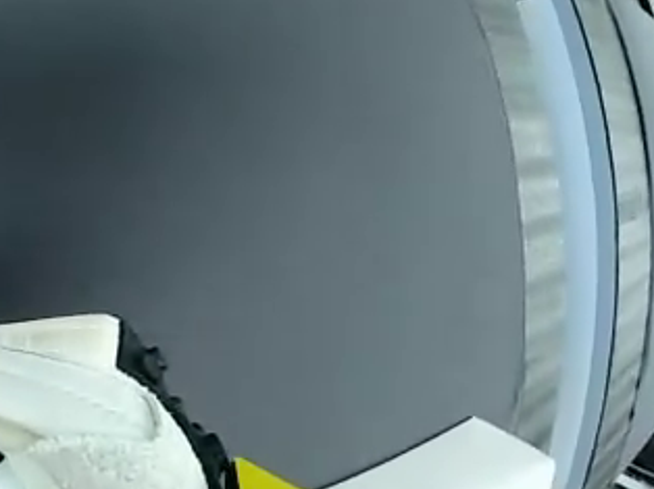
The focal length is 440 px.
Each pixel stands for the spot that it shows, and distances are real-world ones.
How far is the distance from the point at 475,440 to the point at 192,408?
333 mm

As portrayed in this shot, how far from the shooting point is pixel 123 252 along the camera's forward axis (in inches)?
12.36

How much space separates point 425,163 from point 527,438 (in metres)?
0.47

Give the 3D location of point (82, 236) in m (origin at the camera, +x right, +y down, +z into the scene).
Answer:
(-0.184, -0.010, 0.297)

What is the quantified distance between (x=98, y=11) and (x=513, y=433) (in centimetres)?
72.2

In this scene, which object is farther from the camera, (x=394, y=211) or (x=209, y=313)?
(x=394, y=211)

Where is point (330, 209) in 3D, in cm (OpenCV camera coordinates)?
(0.3, -3.2, 40.1)

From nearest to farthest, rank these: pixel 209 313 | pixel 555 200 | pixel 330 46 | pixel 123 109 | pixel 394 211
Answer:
pixel 123 109, pixel 209 313, pixel 330 46, pixel 394 211, pixel 555 200

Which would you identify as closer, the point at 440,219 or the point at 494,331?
the point at 440,219

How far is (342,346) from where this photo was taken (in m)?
0.41

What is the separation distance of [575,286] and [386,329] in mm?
409

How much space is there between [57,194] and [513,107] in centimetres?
54.5

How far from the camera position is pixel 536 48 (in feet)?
1.92

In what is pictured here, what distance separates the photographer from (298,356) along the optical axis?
39.3 cm

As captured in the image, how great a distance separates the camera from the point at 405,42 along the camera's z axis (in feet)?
1.46

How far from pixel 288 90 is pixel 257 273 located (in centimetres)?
16.6

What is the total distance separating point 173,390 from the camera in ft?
1.10

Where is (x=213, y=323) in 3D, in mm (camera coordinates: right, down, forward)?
(-93, 66, 352)

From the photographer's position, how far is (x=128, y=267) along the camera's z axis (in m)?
0.32

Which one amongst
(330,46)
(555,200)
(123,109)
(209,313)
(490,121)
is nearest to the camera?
(123,109)

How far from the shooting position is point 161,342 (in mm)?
331

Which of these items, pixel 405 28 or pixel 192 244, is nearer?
pixel 192 244

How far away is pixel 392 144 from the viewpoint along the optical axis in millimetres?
436
